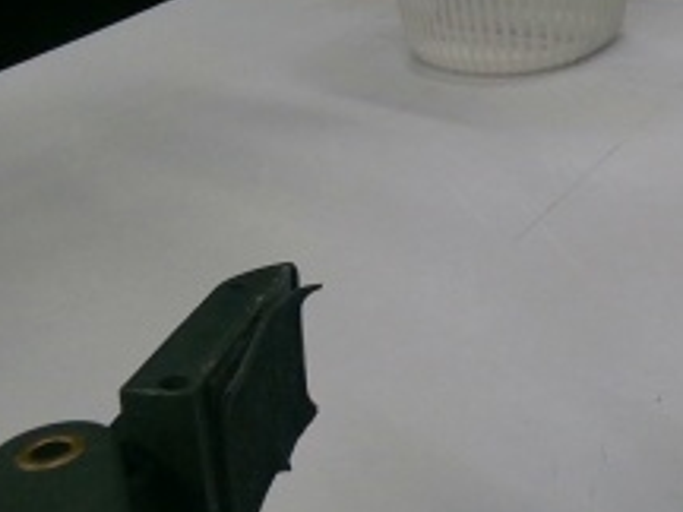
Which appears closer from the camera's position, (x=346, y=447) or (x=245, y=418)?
(x=245, y=418)

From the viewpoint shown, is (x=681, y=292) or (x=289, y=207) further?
(x=289, y=207)

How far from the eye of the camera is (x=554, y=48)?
33.6 centimetres

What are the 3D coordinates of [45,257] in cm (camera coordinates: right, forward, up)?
(-12.4, 31.9, -0.1)

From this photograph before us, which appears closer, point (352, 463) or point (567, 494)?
point (567, 494)

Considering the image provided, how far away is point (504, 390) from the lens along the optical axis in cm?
18.4

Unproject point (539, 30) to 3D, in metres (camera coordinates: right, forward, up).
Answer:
(0.097, 0.332, 0.111)

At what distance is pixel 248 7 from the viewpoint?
1.883 ft

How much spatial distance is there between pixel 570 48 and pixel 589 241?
152 mm

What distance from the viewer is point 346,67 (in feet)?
1.364

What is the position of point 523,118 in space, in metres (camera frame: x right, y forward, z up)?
(0.083, 0.309, 0.063)

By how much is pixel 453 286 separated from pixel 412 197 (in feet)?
0.203

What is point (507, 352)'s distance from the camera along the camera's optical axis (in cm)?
19.6

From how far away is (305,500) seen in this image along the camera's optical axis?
0.175m

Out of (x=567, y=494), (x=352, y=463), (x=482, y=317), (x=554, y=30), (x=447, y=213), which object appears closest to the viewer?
(x=567, y=494)

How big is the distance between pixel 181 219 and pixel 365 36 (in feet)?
0.686

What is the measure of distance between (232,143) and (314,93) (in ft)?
0.197

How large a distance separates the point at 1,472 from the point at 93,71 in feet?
1.644

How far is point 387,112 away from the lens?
1.156ft

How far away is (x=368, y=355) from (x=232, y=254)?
9.1 centimetres

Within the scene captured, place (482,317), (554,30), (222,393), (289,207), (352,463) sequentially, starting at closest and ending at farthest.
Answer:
1. (222,393)
2. (352,463)
3. (482,317)
4. (289,207)
5. (554,30)

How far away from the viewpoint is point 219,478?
0.076m

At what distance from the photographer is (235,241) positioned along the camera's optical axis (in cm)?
28.7
